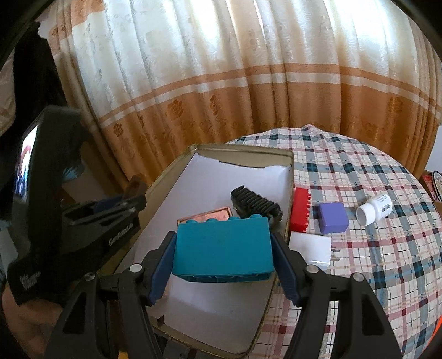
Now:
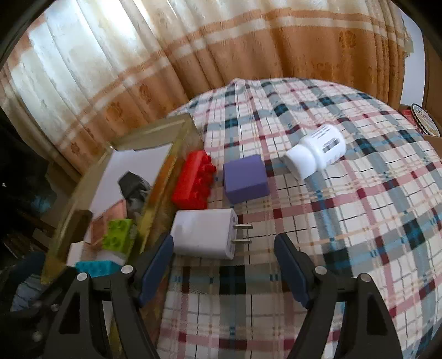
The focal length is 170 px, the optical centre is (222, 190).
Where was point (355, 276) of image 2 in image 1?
[386, 287]
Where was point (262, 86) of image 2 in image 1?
[332, 140]
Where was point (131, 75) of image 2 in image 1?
[207, 82]
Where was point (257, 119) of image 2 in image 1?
[332, 171]
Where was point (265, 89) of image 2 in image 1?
[335, 144]
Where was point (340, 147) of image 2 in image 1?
[389, 210]
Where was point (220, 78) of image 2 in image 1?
[287, 115]
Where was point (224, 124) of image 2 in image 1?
[306, 166]
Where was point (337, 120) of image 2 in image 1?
[385, 187]
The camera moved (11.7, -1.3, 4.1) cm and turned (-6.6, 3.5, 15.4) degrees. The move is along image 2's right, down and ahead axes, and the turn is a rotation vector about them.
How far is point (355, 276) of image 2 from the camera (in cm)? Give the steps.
Match in image 1: (386, 287)
Lens distortion: too large to triangulate
Estimated depth: about 8.2 cm
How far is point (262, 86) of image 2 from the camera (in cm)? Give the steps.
Match in image 1: (332, 140)
Lens distortion: too large to triangulate
Estimated depth: about 28.4 cm
